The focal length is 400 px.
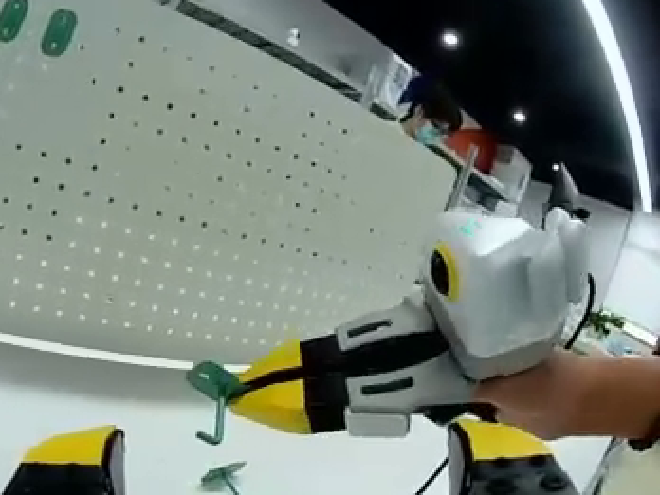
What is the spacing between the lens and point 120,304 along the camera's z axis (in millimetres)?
376

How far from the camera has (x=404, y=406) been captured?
0.181m

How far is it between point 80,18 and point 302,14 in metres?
3.110

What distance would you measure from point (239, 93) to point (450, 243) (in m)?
0.292

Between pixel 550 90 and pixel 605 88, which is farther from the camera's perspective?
pixel 550 90

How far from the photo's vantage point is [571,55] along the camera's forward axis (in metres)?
2.730

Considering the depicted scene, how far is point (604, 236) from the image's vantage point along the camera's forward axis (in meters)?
4.969

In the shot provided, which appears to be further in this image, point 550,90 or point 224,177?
point 550,90

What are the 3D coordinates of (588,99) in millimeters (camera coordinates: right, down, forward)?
(2640, -1434, 3203)

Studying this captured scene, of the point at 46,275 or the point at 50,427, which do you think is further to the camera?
the point at 46,275

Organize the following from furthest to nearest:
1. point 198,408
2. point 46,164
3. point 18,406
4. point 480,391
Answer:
point 198,408, point 46,164, point 18,406, point 480,391

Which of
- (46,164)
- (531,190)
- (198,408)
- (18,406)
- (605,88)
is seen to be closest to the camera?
(18,406)

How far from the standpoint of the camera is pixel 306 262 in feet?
1.644

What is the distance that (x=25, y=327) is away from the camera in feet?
1.044

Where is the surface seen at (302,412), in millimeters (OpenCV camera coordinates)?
(-12, 83, 190)

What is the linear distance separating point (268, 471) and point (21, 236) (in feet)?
1.062

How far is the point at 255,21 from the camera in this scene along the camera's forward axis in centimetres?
265.9

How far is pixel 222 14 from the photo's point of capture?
1976 millimetres

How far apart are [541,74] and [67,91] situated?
397.1cm

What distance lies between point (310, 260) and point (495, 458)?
42.5cm

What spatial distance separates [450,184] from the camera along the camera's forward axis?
24.53 inches

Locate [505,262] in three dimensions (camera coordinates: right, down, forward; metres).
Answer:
(0.077, 0.007, 0.163)

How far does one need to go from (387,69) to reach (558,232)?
10.029ft
